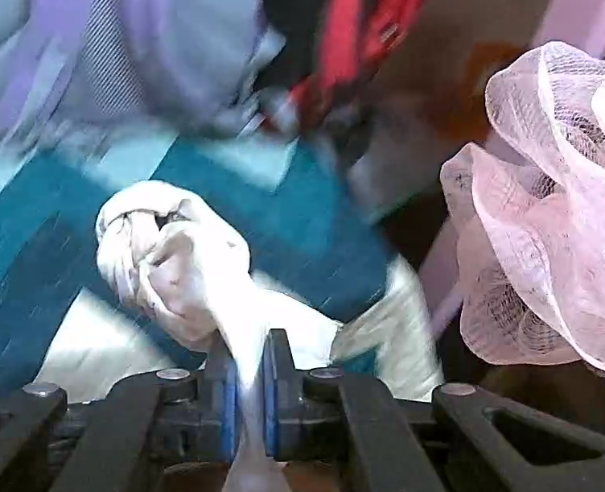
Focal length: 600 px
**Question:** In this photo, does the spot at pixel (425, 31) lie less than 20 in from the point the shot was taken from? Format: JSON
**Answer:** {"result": false}

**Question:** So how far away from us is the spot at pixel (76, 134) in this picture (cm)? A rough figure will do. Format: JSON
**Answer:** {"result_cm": 54}

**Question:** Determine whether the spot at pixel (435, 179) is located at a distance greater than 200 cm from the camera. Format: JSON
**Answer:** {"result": false}

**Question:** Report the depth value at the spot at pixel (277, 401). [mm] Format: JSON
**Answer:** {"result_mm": 109}

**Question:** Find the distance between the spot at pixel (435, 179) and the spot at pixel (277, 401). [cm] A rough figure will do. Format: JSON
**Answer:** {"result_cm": 79}

